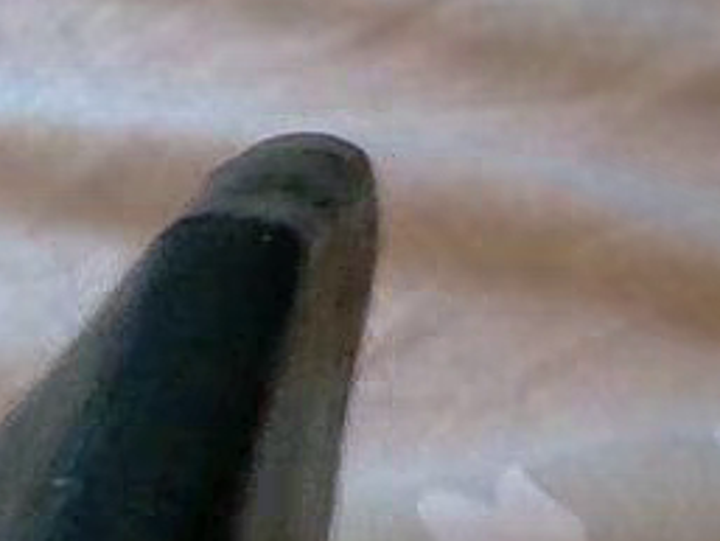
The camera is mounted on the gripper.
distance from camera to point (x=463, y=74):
211 millimetres
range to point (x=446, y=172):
205 millimetres
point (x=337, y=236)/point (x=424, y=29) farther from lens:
Point (x=424, y=29)
